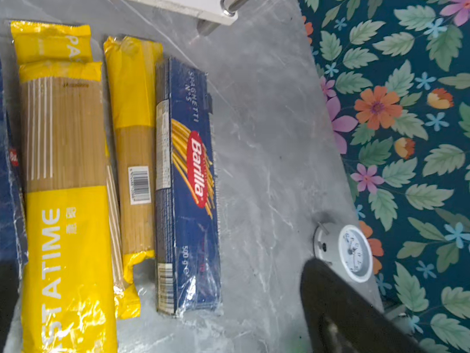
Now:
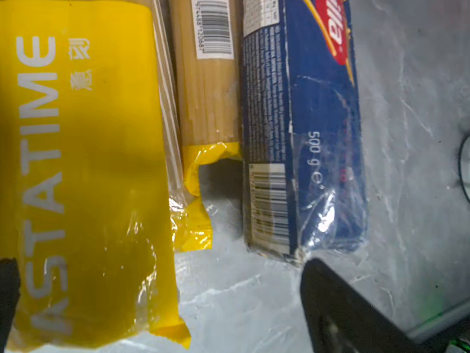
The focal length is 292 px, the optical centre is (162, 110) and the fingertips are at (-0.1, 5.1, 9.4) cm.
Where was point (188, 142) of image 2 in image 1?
[125, 252]
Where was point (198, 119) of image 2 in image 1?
[131, 239]
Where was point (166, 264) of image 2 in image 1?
[110, 324]
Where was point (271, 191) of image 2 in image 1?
[166, 279]
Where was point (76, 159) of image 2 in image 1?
[67, 270]
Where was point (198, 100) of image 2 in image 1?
[131, 228]
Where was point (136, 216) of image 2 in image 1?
[96, 297]
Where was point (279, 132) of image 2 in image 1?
[170, 246]
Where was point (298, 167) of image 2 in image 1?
[177, 265]
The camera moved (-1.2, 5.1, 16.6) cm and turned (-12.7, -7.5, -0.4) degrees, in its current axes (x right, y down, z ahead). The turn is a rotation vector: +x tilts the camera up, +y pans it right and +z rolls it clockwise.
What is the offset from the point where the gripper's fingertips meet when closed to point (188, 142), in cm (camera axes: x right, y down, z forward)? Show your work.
Match in image 1: (125, 252)
Lens distortion: small, but non-square pixels can throw off triangulation
Estimated depth: about 16.4 cm
Right of the camera = (x - centre x) * depth / focal length = (188 - 162) * 16.4 / 292 = 1.5 cm
Down from the camera = (y - centre y) * depth / focal length = (142 - 110) * 16.4 / 292 = 1.8 cm
Offset = (right, down, depth) - fingertips = (1.5, 1.8, 16.4) - (-0.1, 5.1, 9.4) = (1.6, -3.3, 7.0) cm
Between the fingers? no
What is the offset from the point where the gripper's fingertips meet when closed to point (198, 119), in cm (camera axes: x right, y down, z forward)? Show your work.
Match in image 1: (131, 239)
Lens distortion: small, but non-square pixels can throw off triangulation
Estimated depth: about 16.4 cm
Right of the camera = (x - centre x) * depth / focal length = (198 - 162) * 16.4 / 292 = 2.0 cm
Down from the camera = (y - centre y) * depth / focal length = (119 - 110) * 16.4 / 292 = 0.5 cm
Offset = (right, down, depth) - fingertips = (2.0, 0.5, 16.4) - (-0.1, 5.1, 9.4) = (2.1, -4.6, 7.0) cm
Between the fingers? no
